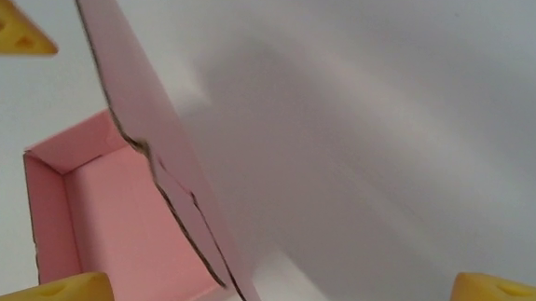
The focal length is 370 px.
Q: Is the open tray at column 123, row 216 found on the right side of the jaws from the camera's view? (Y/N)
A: N
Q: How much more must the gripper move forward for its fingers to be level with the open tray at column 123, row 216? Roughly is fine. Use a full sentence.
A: For the fingertips to be even with the open tray at column 123, row 216, the arm must advance 14 cm.
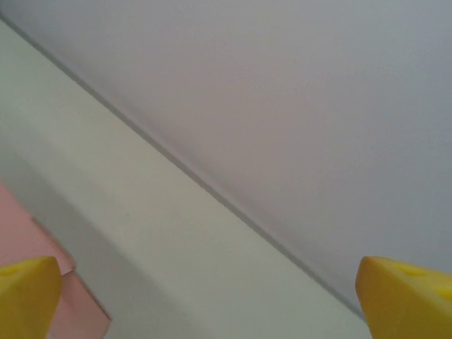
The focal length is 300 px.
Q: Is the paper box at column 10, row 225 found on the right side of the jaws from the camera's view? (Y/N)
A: N
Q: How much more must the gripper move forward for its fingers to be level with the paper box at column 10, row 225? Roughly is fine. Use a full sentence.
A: For the fingertips to be even with the paper box at column 10, row 225, the arm must advance 8 cm.
